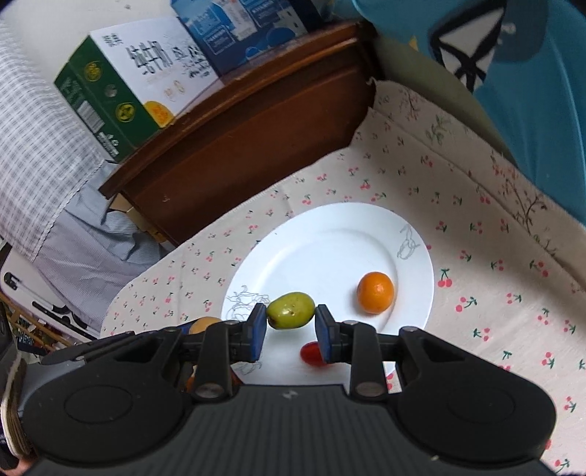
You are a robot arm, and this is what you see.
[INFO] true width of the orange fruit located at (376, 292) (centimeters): 2.9
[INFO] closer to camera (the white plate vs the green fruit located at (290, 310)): green fruit
